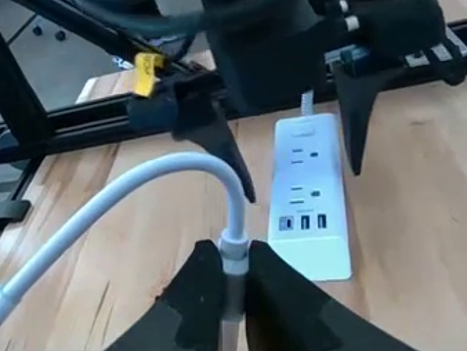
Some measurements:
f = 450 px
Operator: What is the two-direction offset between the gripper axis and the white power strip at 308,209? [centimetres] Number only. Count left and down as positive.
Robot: [-6.3, 5.8]
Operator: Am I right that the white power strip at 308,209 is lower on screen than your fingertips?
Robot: no
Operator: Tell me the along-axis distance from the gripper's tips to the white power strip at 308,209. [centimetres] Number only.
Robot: 16.3
